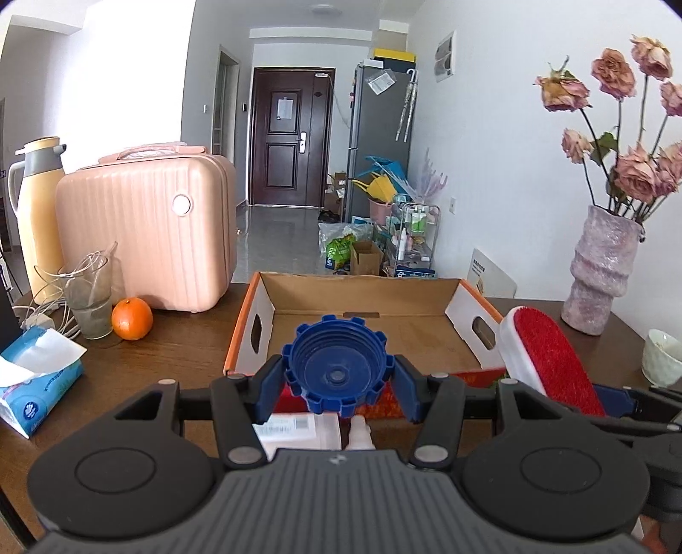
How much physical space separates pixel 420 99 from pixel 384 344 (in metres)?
2.83

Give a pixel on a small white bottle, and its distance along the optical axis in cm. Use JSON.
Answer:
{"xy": [360, 431], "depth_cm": 27.0}

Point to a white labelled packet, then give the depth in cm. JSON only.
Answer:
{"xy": [294, 428], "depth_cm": 21.7}

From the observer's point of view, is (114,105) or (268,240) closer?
(114,105)

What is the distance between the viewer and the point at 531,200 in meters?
1.00

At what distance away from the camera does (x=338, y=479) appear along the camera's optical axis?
5.2 cm

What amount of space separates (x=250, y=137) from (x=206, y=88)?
1.68m

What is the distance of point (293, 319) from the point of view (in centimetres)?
47.0

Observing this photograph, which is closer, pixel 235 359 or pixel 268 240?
pixel 235 359

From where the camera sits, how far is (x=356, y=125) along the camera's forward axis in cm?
264.8

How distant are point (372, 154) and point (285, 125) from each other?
6.597 feet

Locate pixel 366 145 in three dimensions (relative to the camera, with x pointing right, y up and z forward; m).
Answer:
(0.253, 1.274, 2.726)

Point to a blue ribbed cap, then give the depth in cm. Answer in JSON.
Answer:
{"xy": [337, 369], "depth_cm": 15.0}

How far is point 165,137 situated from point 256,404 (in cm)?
277.2

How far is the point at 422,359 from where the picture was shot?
0.41 m

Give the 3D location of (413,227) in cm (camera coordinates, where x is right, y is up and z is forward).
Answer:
(44.5, 34.2, 186.6)

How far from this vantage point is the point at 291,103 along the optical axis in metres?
3.96

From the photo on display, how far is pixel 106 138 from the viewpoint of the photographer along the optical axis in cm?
205.4

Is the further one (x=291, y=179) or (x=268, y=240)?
(x=291, y=179)

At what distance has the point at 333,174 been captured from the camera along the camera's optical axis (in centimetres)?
406.8
